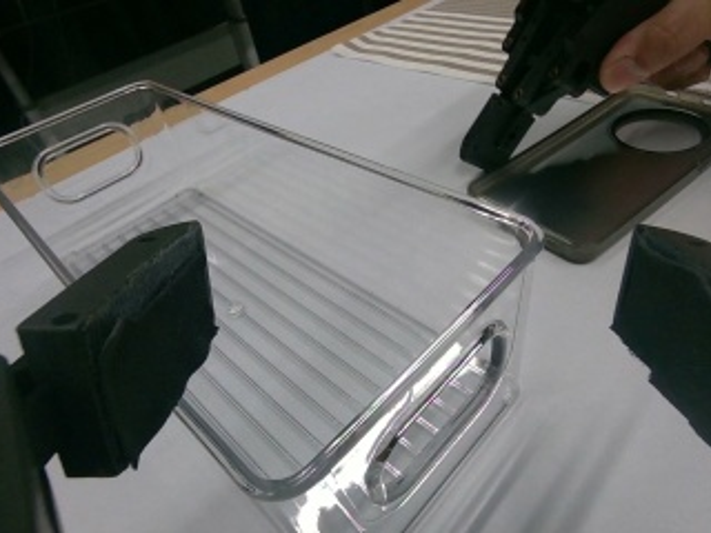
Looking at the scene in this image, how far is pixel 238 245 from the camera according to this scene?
27.3 centimetres

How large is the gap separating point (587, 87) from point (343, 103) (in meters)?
0.214

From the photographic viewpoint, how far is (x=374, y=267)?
0.240 metres

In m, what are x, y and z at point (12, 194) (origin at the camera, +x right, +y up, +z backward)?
(-0.179, 0.038, -0.260)

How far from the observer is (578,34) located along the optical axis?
0.706ft

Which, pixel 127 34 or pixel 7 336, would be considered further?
pixel 127 34

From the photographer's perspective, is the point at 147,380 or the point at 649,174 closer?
the point at 147,380

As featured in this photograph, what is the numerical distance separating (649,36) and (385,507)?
0.736ft

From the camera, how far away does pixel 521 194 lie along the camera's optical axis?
26.5 cm

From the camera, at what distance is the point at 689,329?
0.243 ft

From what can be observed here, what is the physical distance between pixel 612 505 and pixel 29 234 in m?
0.215

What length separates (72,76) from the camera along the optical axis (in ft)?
5.108

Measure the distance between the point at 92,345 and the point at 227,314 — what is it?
0.556 feet

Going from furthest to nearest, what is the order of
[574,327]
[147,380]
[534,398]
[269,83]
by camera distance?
1. [269,83]
2. [574,327]
3. [534,398]
4. [147,380]

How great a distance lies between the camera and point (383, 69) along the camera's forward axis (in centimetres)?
43.6

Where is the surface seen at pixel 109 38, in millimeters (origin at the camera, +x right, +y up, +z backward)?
(-876, 816, -1766)

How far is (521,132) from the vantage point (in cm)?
26.2
